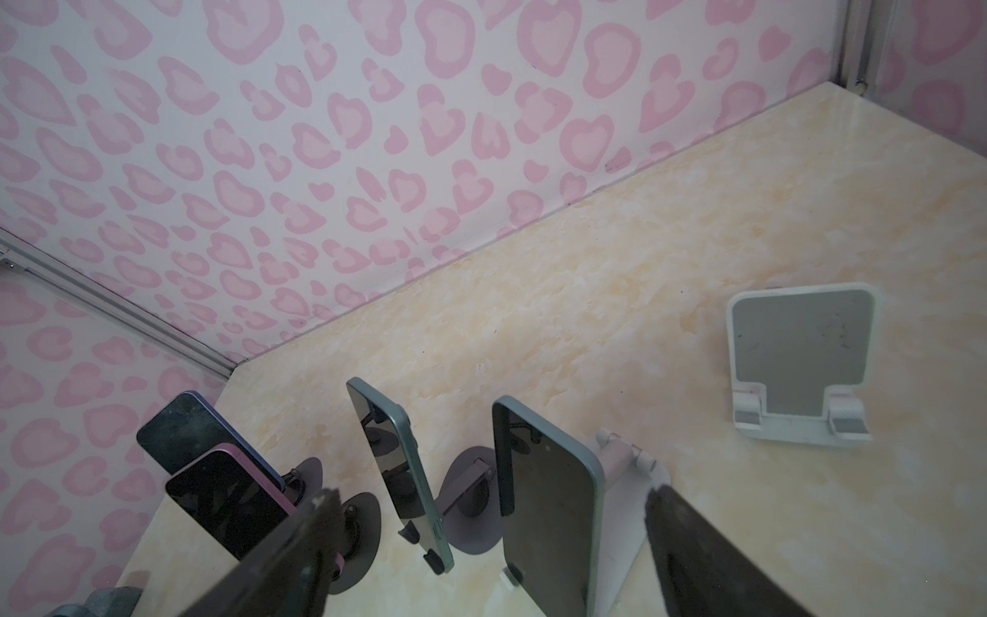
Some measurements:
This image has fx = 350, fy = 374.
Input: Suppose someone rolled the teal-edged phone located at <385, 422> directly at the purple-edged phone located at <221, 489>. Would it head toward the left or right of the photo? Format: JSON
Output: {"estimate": "left"}
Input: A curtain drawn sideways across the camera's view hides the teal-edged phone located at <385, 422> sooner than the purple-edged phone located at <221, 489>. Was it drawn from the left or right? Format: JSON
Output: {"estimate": "right"}
